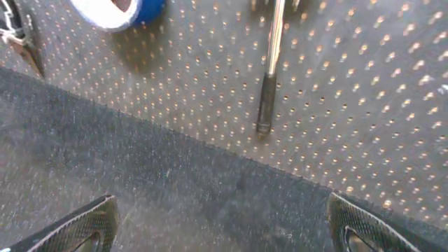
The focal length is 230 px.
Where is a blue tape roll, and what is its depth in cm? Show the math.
Pixel: (101, 13)
Opposite edges: (82, 16), (157, 16)
Size in pixels = 157 - 82 = 75 px
True size: about 7.8 cm
Distance from the camera = focal length * true size / size in pixels = 230 * 7.8 / 75 = 23.9 cm
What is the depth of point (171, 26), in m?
0.271
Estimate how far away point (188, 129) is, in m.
0.361
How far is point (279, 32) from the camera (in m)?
0.231
